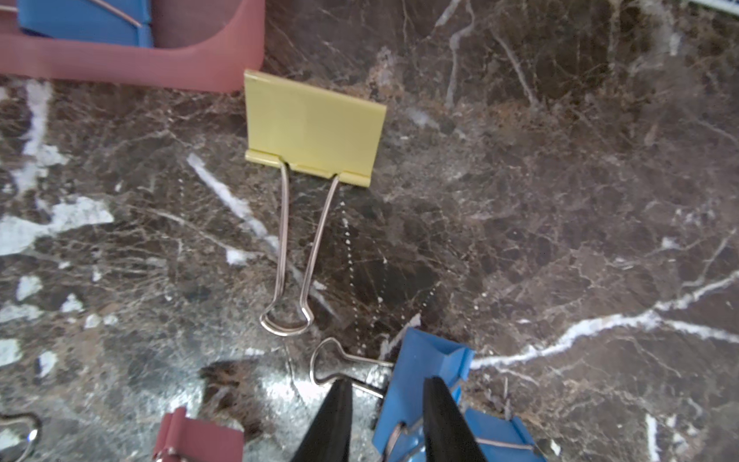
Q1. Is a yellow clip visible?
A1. Yes.

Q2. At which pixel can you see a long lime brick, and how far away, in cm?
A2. Not found.

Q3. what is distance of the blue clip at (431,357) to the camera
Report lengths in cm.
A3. 11.6

